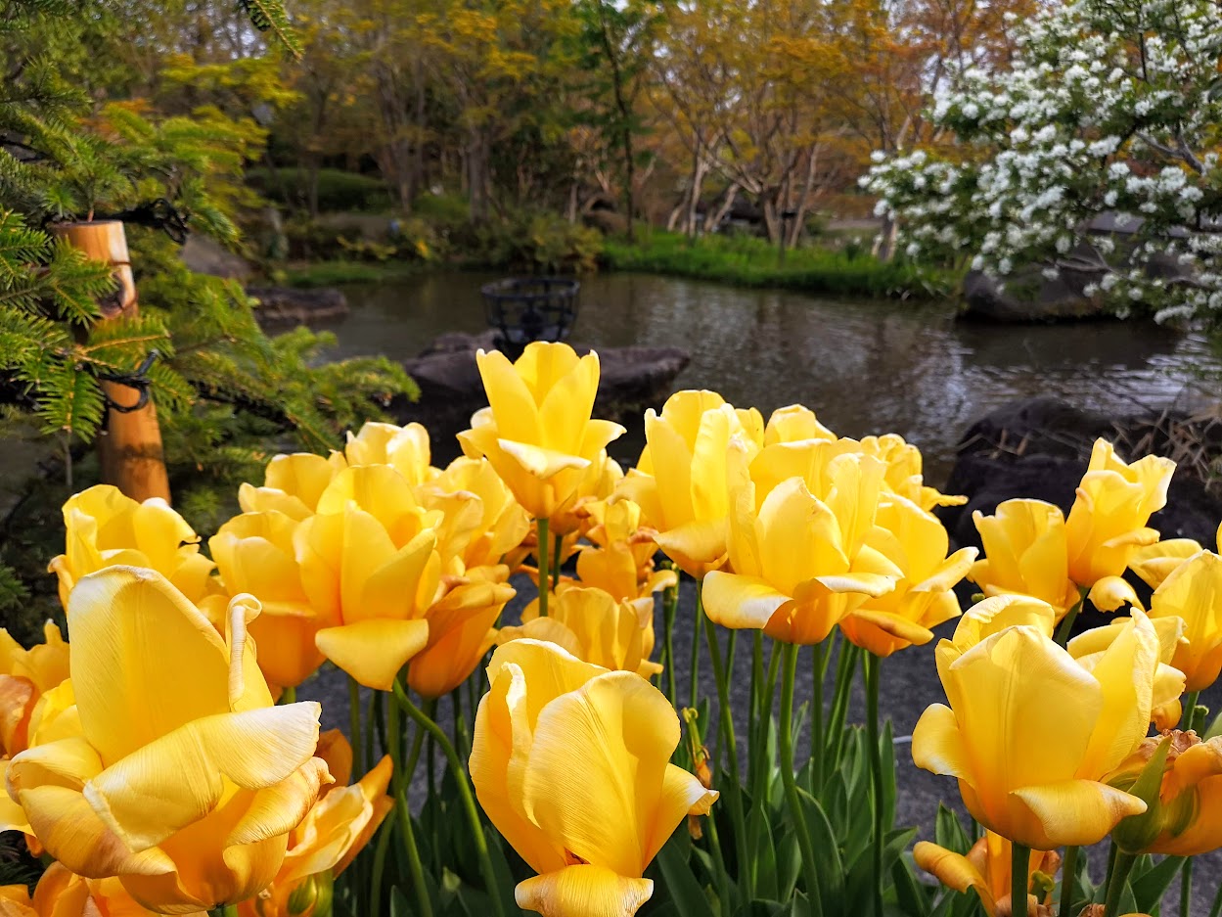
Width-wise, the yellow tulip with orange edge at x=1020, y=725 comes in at 0.07 metres.
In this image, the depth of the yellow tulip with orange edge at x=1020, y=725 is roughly 0.38 metres.
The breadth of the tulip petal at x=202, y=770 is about 0.04 metres.
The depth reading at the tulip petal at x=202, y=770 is 0.35 metres.
